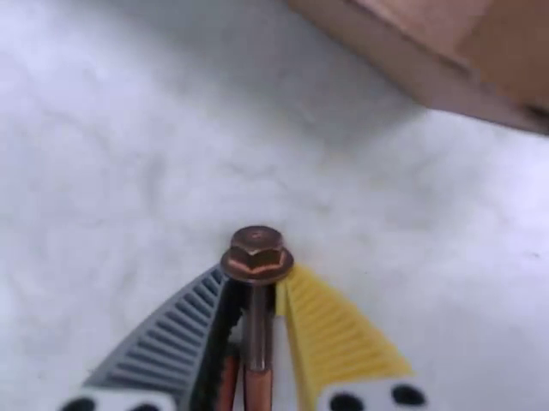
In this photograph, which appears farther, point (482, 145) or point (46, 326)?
point (46, 326)

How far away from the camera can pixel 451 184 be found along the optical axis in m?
0.11

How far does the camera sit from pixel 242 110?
0.337ft

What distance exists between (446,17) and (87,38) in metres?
0.09

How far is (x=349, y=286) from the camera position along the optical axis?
0.12 m

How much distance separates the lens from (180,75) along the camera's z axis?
101 millimetres

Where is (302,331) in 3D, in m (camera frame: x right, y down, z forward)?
(0.006, 0.031, 0.095)

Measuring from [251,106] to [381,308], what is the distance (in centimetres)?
7.2

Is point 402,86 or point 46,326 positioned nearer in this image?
point 402,86

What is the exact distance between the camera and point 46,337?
0.13 metres

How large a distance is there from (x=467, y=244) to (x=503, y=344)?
1.47 inches

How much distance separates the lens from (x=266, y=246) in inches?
4.18

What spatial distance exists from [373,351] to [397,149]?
0.05 meters

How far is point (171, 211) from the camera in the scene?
112 mm

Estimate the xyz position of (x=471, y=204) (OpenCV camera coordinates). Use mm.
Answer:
(54, -1, 109)

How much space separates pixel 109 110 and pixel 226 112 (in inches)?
1.24

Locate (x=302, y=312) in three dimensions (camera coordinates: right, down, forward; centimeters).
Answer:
(0.7, 2.8, 10.0)

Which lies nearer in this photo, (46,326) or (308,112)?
(308,112)

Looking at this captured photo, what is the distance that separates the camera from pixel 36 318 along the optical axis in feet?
0.41

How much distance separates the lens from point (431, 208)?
0.358 feet

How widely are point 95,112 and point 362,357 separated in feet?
0.30
